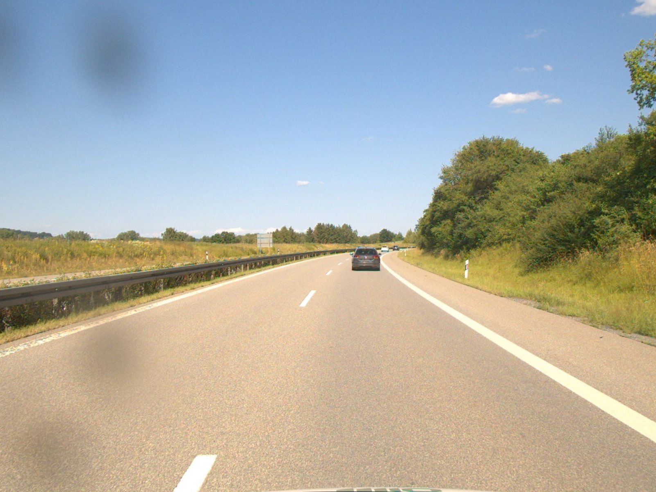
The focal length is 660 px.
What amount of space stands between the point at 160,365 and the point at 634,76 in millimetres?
18109

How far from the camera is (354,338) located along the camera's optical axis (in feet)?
36.0

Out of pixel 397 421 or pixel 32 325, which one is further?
pixel 32 325

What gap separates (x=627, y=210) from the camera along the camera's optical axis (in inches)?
802

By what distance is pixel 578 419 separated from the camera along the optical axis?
19.2ft

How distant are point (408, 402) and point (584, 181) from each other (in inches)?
1195

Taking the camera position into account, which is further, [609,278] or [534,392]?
[609,278]

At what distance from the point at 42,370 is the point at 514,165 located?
52062 millimetres

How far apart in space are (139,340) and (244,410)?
4861 millimetres

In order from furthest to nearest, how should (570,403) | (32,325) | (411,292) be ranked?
(411,292), (32,325), (570,403)

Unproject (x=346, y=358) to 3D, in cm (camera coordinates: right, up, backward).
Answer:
(26, -145, -892)

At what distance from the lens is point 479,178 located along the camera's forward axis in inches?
2207

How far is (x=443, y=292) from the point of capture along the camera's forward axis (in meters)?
21.9

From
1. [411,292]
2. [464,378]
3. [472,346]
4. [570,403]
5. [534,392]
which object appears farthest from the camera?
[411,292]

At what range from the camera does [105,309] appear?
49.2 feet

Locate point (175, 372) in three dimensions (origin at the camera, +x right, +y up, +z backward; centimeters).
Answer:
(-182, -144, -801)

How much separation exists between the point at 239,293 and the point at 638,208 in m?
14.2

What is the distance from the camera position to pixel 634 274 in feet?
67.5

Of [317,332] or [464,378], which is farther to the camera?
[317,332]

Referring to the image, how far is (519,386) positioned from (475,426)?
6.30ft

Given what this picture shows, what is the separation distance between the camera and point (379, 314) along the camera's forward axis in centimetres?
1486

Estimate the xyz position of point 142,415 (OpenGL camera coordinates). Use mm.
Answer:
(-1648, -1430, -5952)

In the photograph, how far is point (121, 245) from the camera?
71.0 m
